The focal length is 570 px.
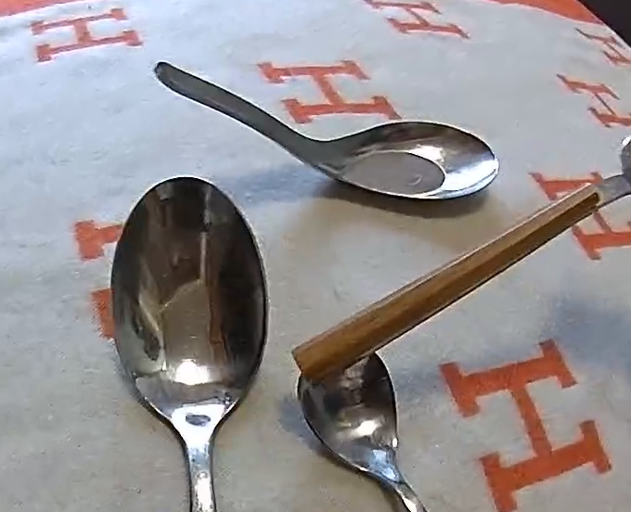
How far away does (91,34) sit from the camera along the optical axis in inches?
9.41

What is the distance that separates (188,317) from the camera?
0.140 m

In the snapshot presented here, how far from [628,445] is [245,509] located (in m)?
0.123

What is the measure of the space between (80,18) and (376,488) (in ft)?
0.813

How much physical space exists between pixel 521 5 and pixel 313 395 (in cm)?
34.8

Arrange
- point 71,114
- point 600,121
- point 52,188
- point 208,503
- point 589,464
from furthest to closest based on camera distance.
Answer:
point 600,121, point 71,114, point 52,188, point 589,464, point 208,503

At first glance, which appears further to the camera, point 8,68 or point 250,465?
point 8,68

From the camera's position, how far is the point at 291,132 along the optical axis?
0.603 feet

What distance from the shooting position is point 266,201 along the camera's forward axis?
18.5cm

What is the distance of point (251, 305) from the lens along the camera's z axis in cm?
14.5

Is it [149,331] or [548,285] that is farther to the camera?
[548,285]

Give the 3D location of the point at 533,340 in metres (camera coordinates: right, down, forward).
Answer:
(0.070, 0.023, 0.171)

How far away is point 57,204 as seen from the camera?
0.170 meters

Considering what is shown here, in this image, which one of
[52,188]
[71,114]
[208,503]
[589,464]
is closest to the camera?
[208,503]

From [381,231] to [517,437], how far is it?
0.252 ft

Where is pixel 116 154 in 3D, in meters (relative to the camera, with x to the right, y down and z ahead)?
(-0.067, -0.037, 0.188)

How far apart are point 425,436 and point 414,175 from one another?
0.300 ft

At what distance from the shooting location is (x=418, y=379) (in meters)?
0.154

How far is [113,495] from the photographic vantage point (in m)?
0.117

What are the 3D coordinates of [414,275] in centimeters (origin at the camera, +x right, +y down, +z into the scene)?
(3.1, 0.5, 17.7)

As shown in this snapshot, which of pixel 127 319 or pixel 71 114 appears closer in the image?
pixel 127 319

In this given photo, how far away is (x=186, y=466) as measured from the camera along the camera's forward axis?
0.125 m

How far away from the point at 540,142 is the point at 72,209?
0.197 m
